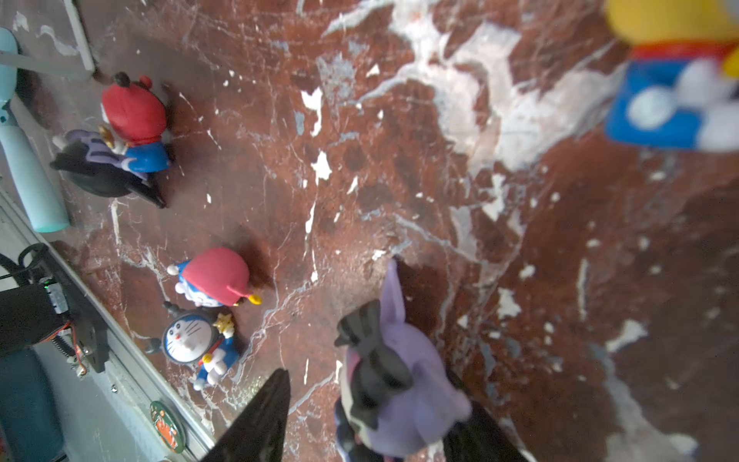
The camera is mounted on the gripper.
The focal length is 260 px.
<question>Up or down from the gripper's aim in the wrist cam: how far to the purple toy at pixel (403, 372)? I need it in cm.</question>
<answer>Around 2.5 cm up, I think.</answer>
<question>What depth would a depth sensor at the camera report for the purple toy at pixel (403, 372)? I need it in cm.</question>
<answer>Roughly 6.9 cm from the viewpoint.</answer>
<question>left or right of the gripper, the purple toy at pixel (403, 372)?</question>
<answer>It's right for the purple toy at pixel (403, 372).</answer>
